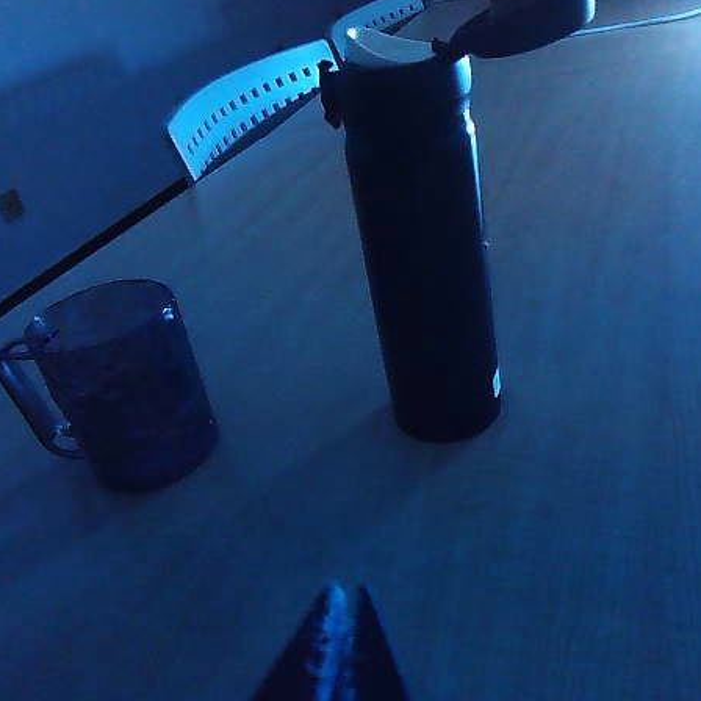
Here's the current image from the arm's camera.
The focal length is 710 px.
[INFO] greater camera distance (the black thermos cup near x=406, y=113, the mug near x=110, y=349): the mug
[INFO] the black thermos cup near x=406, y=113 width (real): 6.0 centimetres
